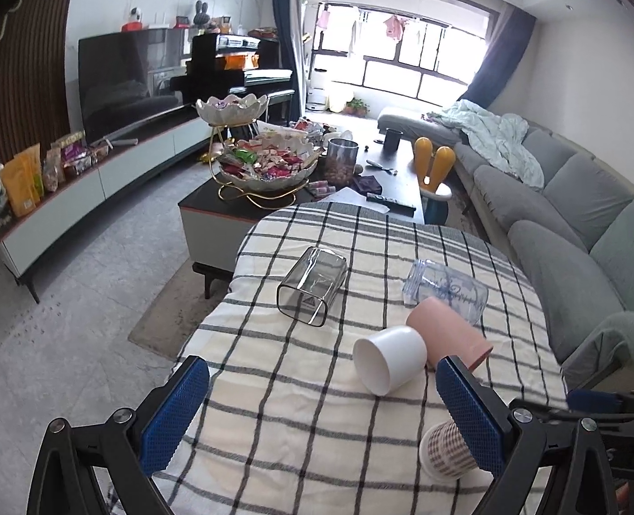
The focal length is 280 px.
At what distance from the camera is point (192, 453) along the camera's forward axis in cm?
20.1

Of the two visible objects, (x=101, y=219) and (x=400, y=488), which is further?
(x=101, y=219)

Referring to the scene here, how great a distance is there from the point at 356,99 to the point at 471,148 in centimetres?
300.1

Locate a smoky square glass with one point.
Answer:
[310,285]

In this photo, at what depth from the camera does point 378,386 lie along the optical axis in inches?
10.49

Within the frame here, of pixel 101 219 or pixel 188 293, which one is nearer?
pixel 188 293

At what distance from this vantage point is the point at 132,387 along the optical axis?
2.129 feet

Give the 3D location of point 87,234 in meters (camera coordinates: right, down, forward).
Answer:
(-1.333, -0.166, 1.185)

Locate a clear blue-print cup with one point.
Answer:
(446, 289)

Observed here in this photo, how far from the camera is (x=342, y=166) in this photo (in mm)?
835

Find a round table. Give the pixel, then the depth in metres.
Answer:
(298,445), 0.227 metres

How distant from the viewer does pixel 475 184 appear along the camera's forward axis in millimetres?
1573

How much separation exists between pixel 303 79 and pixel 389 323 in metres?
3.481

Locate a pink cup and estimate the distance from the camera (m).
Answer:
(449, 334), 0.286 m

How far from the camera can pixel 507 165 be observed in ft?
5.079

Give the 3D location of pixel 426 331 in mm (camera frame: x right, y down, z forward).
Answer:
(134, 88, 306)

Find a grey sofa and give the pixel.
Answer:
(563, 226)

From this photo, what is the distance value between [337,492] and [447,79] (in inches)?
201.79

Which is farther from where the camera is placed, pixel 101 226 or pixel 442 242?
pixel 101 226

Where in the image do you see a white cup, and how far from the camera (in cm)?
[388,358], 24.9 cm

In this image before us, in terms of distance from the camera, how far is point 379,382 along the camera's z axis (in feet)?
0.865

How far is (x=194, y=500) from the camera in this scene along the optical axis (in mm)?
162

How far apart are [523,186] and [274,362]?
1.763m
